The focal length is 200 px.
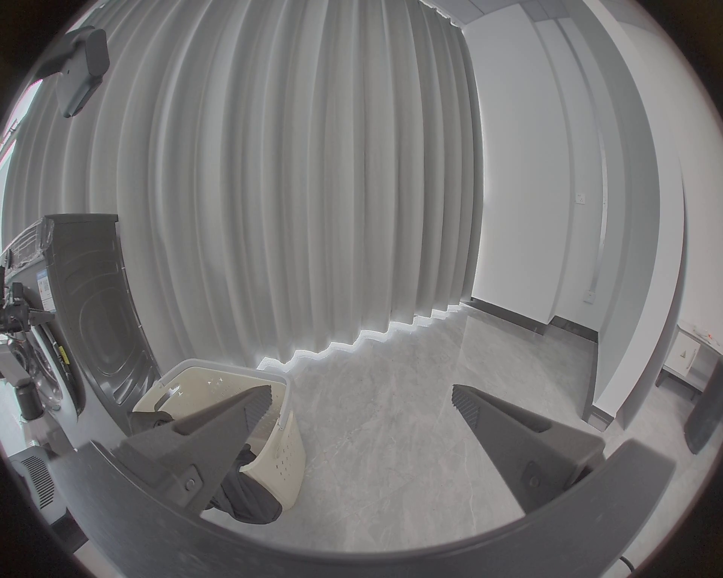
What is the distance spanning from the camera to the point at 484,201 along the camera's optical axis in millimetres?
1416

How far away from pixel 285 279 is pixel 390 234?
0.593 metres

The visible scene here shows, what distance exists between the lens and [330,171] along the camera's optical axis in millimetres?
818

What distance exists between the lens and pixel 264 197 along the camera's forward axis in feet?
2.276

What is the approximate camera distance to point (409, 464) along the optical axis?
488 mm

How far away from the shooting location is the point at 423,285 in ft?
4.374

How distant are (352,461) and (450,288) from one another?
1.335 m

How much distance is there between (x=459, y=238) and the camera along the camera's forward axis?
141.7cm

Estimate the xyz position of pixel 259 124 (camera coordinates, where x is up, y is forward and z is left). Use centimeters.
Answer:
(68.3, 60.3, 42.4)

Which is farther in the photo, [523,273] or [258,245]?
[523,273]

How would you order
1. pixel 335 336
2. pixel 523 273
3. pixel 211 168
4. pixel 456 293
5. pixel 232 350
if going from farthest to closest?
1. pixel 456 293
2. pixel 523 273
3. pixel 335 336
4. pixel 232 350
5. pixel 211 168

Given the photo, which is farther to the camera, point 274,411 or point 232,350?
point 232,350

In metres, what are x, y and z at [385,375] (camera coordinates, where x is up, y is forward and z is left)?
(-0.428, 0.915, -0.114)

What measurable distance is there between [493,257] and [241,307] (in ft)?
5.915

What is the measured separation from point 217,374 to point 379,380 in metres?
0.684

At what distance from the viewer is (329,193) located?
0.851 meters

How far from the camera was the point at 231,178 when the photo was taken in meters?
0.629

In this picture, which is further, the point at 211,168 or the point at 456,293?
the point at 456,293

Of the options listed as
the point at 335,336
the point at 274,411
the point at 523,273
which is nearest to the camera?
the point at 274,411

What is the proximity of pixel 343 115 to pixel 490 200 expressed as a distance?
4.308ft

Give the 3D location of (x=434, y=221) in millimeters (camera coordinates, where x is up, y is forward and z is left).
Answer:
(444, 1196, -474)

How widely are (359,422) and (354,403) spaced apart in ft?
0.307

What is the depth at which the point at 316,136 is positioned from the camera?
2.350 ft
